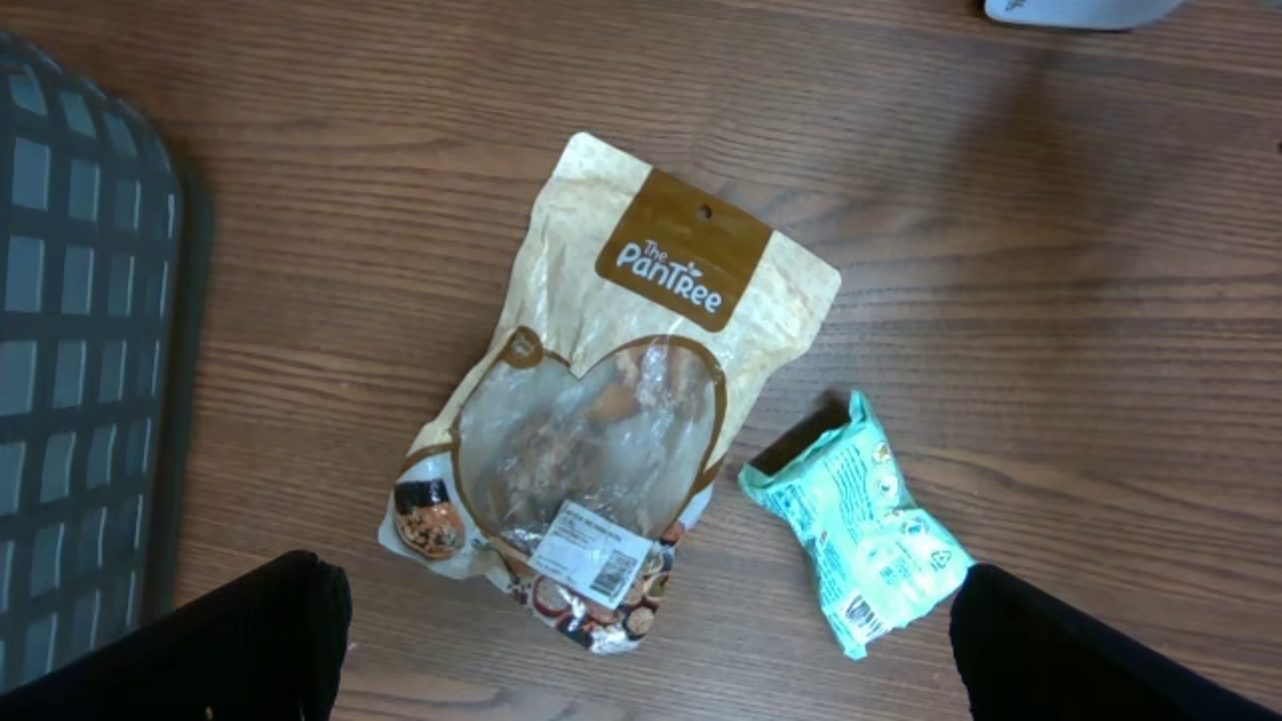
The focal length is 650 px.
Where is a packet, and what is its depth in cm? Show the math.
Location: (670, 299)
Edges: (510, 594), (711, 197)
Apparent size = √((711 − 510)² + (594 − 197)²) = 445 px
Actual size ≈ 21.7 cm
Depth = focal length × actual size ÷ apparent size = 650 × 21.7 ÷ 445 = 31.7 cm
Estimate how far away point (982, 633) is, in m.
0.088
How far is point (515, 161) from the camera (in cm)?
33.9
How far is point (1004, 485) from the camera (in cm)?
33.6
